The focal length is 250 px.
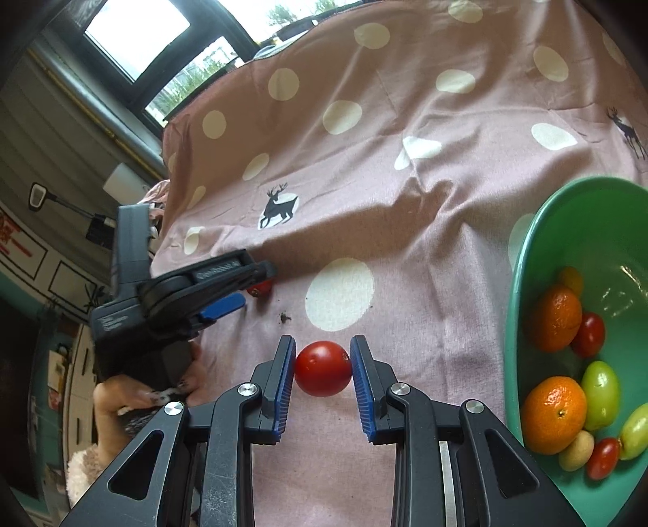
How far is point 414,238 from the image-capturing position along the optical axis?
19.7 cm

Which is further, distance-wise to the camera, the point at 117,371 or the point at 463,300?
the point at 463,300

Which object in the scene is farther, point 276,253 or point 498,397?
point 276,253

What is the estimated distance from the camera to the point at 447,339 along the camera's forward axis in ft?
0.464

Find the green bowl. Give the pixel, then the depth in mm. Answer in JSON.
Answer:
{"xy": [514, 284], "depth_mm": 84}

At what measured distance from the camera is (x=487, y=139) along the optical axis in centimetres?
21.3

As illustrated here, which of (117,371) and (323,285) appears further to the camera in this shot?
(323,285)

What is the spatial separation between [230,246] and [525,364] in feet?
1.007

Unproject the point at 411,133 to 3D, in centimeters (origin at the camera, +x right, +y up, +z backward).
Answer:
(10.8, 17.9, -25.7)

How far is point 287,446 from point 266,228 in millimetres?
238

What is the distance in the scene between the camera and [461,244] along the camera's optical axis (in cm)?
15.4

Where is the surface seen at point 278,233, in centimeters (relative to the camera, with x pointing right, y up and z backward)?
(-4.6, 4.6, -25.4)

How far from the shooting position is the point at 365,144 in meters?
0.301

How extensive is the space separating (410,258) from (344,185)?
0.476 feet

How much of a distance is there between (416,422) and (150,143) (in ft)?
4.740

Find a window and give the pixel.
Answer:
(154, 45)

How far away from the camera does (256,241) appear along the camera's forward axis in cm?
26.7

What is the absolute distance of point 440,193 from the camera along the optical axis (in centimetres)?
18.0

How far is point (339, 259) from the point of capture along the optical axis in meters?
0.239
